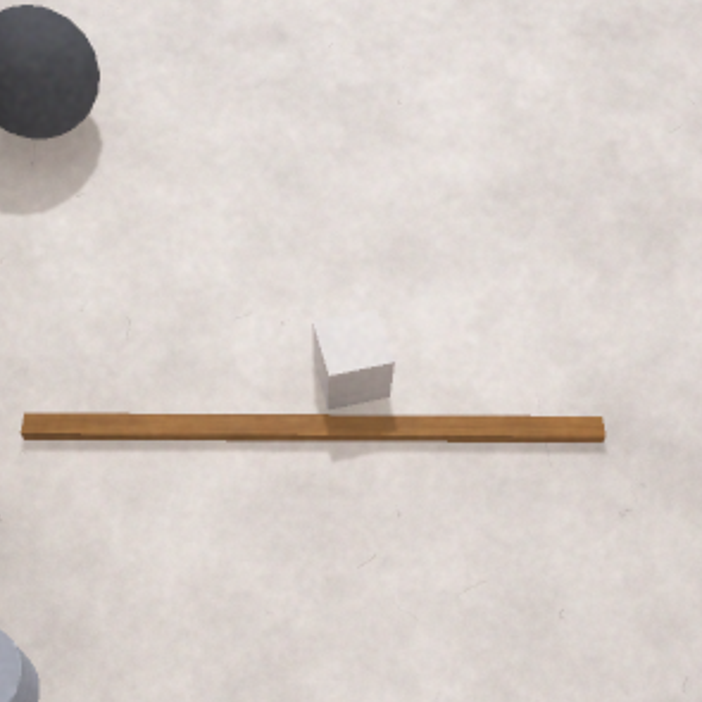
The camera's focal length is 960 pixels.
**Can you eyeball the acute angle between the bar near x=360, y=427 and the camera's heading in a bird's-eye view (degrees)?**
86

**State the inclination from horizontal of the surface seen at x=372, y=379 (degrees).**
89

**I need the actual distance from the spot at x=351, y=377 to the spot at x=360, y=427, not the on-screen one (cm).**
2.4

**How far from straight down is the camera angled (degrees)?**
34

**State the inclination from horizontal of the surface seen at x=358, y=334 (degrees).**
0

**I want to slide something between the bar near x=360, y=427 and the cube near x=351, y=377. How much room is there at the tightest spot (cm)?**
0.6

